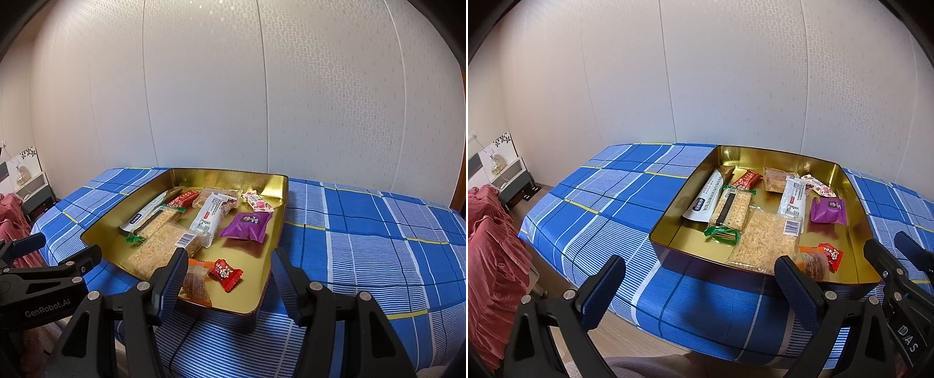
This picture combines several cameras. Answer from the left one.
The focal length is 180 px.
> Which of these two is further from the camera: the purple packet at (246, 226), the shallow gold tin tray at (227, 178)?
the shallow gold tin tray
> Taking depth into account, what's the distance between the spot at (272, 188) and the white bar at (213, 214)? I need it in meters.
0.143 m
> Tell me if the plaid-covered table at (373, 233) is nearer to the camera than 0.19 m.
no
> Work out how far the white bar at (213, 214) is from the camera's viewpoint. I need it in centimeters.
27.5 cm
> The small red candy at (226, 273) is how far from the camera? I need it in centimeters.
19.2 cm
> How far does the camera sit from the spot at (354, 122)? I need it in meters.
0.331 m
